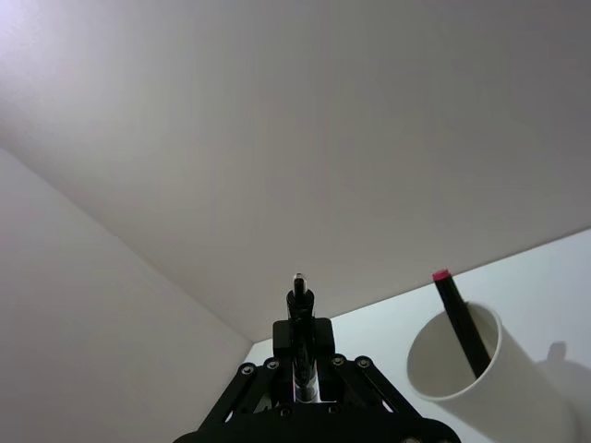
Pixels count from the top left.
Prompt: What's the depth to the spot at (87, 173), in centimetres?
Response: 76.6

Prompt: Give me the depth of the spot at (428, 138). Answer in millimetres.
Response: 415

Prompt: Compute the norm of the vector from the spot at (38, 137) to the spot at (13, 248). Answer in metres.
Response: 0.240

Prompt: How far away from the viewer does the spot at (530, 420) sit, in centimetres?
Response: 26.3

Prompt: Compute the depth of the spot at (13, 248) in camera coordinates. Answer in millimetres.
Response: 756

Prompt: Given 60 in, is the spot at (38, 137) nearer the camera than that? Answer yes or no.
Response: Yes

